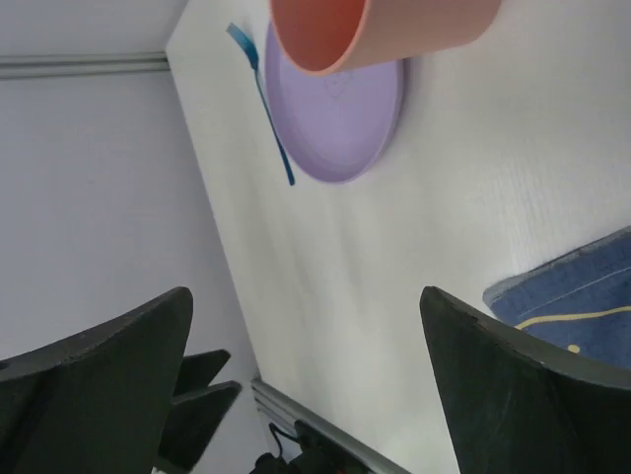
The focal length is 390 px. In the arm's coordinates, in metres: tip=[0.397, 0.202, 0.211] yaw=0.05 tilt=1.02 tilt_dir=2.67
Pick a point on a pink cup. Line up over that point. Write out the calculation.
Pink cup: pixel (327, 37)
Spot straight below the gripper: (544, 202)
Error right in the image: about -0.103 m
Error up in the image: about 0.094 m
Image right, in the arm's axes = (cos(yaw), sin(yaw)) = (cos(0.05), sin(0.05)) = (0.999, 0.050)
Image up, in the arm's axes = (-sin(yaw), cos(yaw)) = (-0.050, 0.999)
Move = error right * image right + error up * image up = -0.103 * (0.999, 0.050) + 0.094 * (-0.050, 0.999) = (-0.108, 0.089) m
New position = tip + move = (0.397, 0.202) + (-0.108, 0.089) = (0.289, 0.291) m
Length of the move = sqrt((-0.108)^2 + 0.089^2) = 0.140 m
Already lined up (within 0.02 m)? 0.140 >= 0.02, so no
